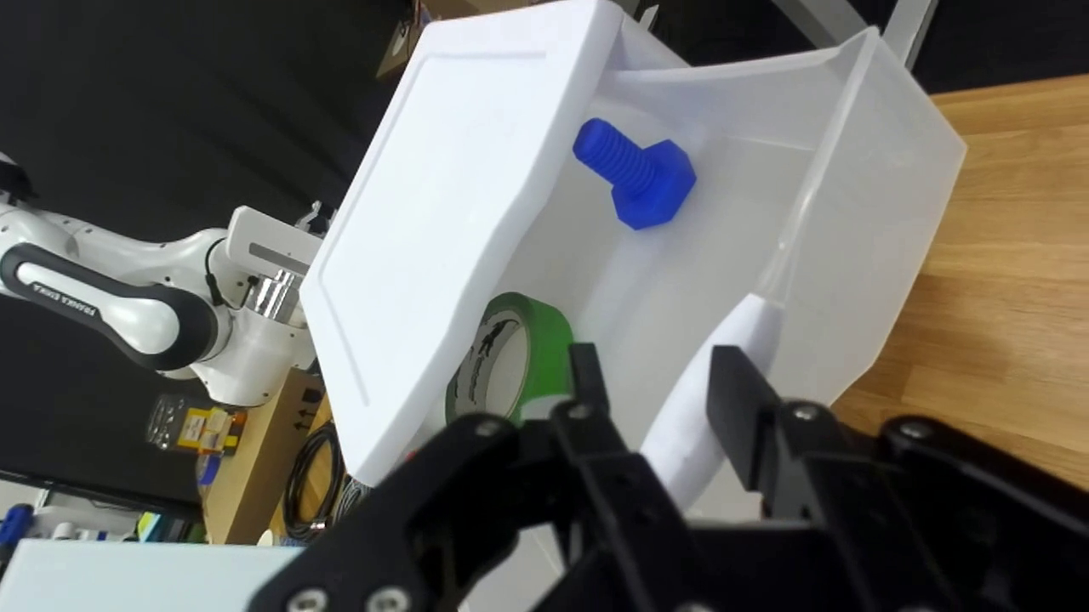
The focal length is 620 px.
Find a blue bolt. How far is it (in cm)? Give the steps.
Pixel: (648, 172)
Opposite edges: (607, 121), (673, 216)
Apparent size = sqrt((673 - 607)^2 + (216 - 121)^2) = 116 px
Actual size ≈ 6.5 cm
Depth = focal length * actual size / apparent size = 620 * 6.5 / 116 = 34.7 cm
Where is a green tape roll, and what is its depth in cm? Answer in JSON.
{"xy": [515, 313], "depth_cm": 37.9}
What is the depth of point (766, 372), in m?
0.197
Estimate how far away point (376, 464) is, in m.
0.336
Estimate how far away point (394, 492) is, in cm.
10.1
